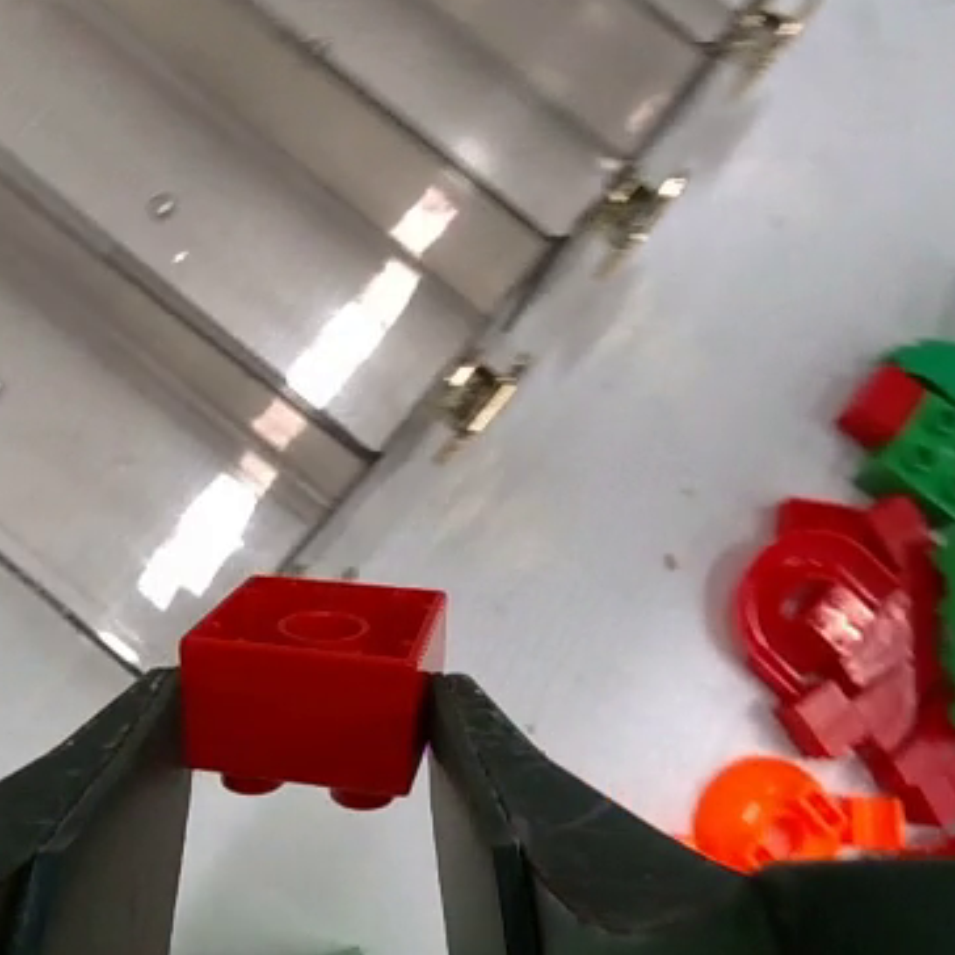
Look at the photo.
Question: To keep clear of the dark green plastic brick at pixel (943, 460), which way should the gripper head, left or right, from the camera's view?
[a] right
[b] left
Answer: [b]

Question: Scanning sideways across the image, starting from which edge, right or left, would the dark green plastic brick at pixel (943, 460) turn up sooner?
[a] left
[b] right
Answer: [b]

